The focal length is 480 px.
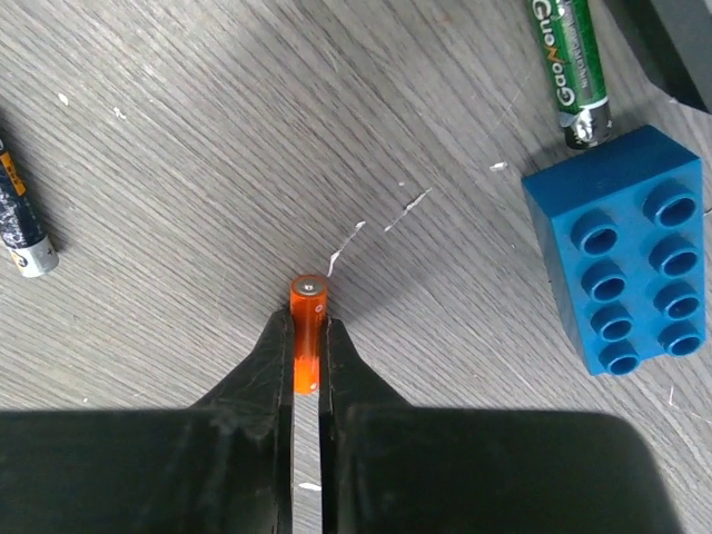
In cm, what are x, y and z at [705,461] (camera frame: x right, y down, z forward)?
(15.6, 8.7, 22.5)

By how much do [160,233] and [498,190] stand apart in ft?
0.296

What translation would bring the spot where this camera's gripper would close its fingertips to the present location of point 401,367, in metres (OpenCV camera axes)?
(0.030, 0.018, 0.020)

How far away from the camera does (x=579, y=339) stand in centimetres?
14.2

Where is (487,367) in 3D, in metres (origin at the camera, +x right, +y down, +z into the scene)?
(0.046, 0.035, 0.172)

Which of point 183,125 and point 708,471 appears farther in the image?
point 708,471

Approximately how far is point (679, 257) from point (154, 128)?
12.9cm

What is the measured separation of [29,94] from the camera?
101 mm

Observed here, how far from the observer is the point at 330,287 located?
0.469ft

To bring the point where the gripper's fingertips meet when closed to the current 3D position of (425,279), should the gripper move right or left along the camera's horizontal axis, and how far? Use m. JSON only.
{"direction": "right", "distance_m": 0.035}

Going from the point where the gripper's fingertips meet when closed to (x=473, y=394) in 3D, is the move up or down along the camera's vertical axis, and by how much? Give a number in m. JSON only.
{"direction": "down", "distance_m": 0.030}

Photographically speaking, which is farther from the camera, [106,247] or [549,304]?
[549,304]

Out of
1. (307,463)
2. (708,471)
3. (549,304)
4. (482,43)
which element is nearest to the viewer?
(307,463)

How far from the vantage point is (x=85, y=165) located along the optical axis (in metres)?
0.112

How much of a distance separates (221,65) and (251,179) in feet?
0.091

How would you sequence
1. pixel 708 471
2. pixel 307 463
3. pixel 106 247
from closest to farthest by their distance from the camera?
pixel 307 463
pixel 106 247
pixel 708 471

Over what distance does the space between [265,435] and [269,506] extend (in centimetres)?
2.2

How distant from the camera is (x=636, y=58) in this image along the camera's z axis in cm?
10.7

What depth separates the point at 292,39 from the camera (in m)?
0.100

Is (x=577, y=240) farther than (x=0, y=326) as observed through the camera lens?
No

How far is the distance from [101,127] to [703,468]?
279 mm

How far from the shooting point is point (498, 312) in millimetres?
155

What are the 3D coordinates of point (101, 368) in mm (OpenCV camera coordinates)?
(-86, 34, 156)

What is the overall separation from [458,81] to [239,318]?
9.1cm

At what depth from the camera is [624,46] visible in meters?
0.105

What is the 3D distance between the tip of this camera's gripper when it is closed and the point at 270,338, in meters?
0.035

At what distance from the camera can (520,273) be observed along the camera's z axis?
0.146 metres
